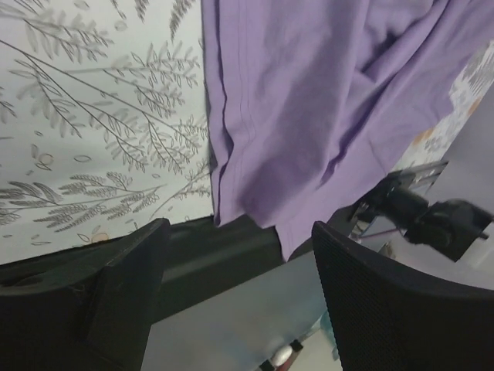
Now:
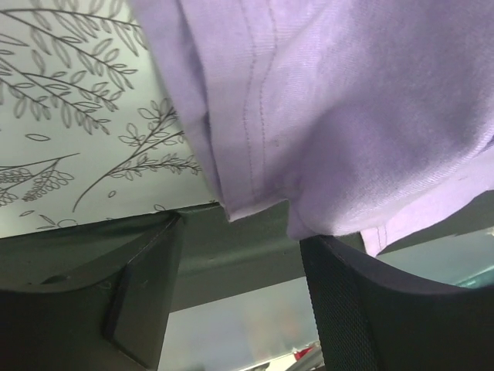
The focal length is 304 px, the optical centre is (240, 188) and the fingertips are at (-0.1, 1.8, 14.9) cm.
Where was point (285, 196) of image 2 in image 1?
[246, 210]
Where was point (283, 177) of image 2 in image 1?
[248, 196]
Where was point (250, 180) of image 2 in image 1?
[231, 199]
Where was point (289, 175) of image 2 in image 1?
[251, 194]
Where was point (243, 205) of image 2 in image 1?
[226, 216]
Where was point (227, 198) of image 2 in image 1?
[221, 210]
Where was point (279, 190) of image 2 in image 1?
[243, 206]
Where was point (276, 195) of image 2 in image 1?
[242, 209]
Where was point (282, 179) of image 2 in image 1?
[247, 197]
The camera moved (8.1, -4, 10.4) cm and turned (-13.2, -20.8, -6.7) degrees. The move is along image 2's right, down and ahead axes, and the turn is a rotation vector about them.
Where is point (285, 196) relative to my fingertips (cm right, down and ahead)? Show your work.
Same point in image 1: (246, 210)
Lens distortion: small
With the camera's turn undone = (246, 210) rotated by (13.2, 20.8, 6.7) degrees = (365, 145)
Parallax in x = 365 − 285 = 80 px
Pixels from centre = 365 − 240 = 125 px
Depth = (focal length × move right − pixels from centre × move ahead) ÷ parallax = (304 × 8.1 − 125 × 10.4) ÷ 80 = (2462.4 − 1300) ÷ 80 = 1162.4 ÷ 80 = 14.5 cm
Right of the camera = (x − centre x) × depth ÷ focal length = (285 − 240) × 14.5 ÷ 304 = 2.1 cm
Down from the camera = (y − centre y) × depth ÷ focal length = (196 − 188) × 14.5 ÷ 304 = 0.4 cm
From the fingertips = (right, down, depth) − fingertips = (2.1, 0.4, 14.5) − (-0.1, 1.8, 14.9) = (2.2, -1.4, -0.4) cm
Between the fingers? maybe
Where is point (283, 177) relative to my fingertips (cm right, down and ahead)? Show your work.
Same point in image 1: (248, 196)
Lens distortion: small
With the camera's turn undone = (248, 196) rotated by (13.2, 20.8, 6.7) degrees = (370, 130)
Parallax in x = 370 − 283 = 87 px
Pixels from centre = 370 − 240 = 130 px
Depth = (focal length × move right − pixels from centre × move ahead) ÷ parallax = (304 × 8.1 − 130 × 10.4) ÷ 87 = (2462.4 − 1352) ÷ 87 = 1110.4 ÷ 87 = 12.8 cm
Right of the camera = (x − centre x) × depth ÷ focal length = (283 − 240) × 12.8 ÷ 304 = 1.8 cm
Down from the camera = (y − centre y) × depth ÷ focal length = (177 − 188) × 12.8 ÷ 304 = -0.5 cm
From the fingertips = (right, down, depth) − fingertips = (1.8, -0.5, 12.8) − (-0.1, 1.8, 14.9) = (1.9, -2.3, -2.1) cm
Between the fingers? no
